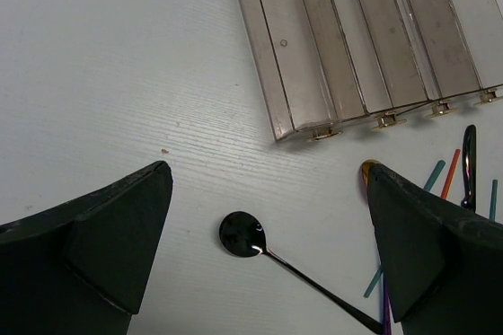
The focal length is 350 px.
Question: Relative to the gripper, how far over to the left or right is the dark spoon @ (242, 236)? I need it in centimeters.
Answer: Left 3.0 cm.

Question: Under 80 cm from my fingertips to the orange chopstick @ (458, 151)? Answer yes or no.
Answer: Yes.

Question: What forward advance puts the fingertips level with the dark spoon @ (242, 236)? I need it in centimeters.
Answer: Roughly 4.8 cm.

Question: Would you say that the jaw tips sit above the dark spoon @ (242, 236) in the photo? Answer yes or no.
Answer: Yes.

